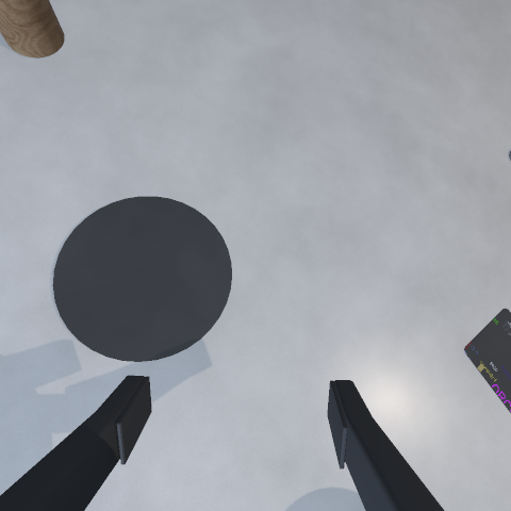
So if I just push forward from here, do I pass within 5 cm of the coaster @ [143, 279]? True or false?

false

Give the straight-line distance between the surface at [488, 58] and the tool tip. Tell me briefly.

The distance from the fingertips to the surface at [488, 58] is 39.4 cm.

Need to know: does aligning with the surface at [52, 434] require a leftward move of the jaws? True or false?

true

